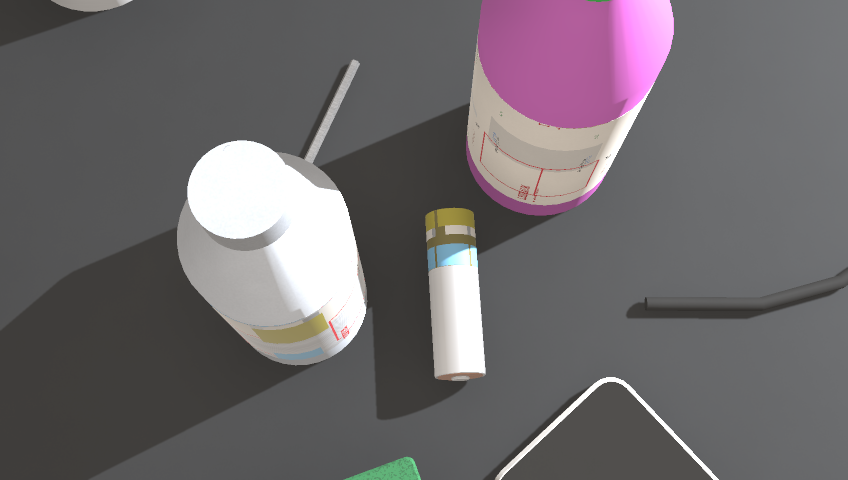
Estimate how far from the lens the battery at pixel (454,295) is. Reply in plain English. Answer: The camera sees the battery at pixel (454,295) at a depth of 397 millimetres.
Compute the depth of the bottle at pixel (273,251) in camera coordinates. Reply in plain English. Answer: From where the picture was taken, the bottle at pixel (273,251) is about 294 millimetres away.
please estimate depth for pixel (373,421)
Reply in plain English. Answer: The distance from the camera to pixel (373,421) comes out to 404 millimetres.
